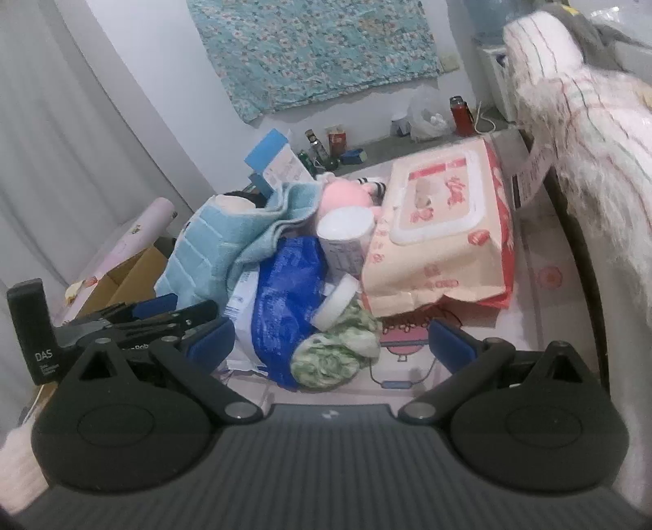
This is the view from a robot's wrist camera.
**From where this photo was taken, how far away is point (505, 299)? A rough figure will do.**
18 cm

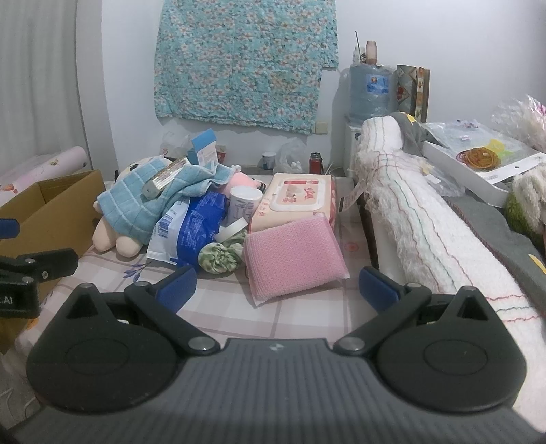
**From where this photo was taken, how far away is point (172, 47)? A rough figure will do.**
152 cm

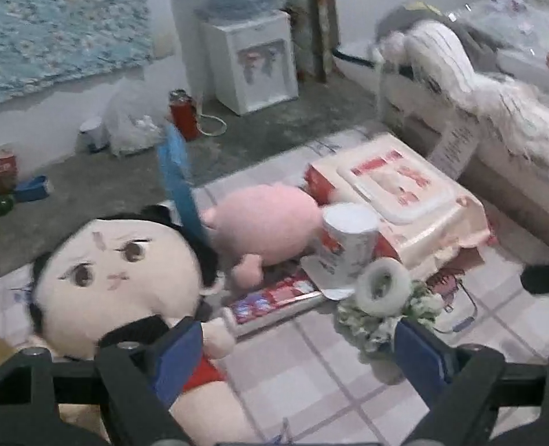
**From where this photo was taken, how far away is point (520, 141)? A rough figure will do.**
37 cm

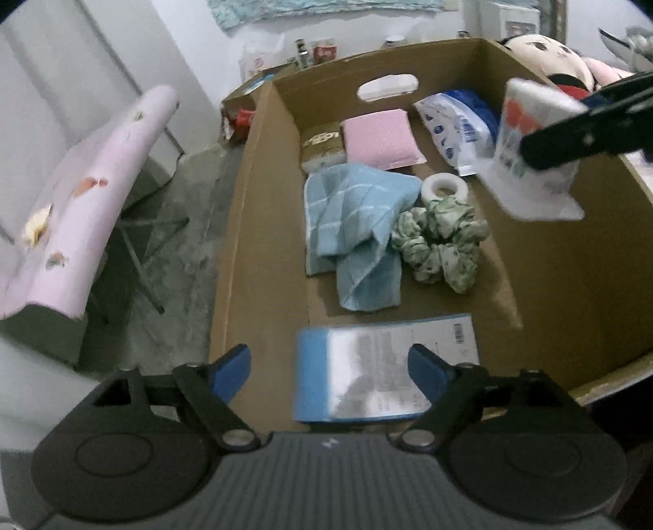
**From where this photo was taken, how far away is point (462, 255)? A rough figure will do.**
22 cm

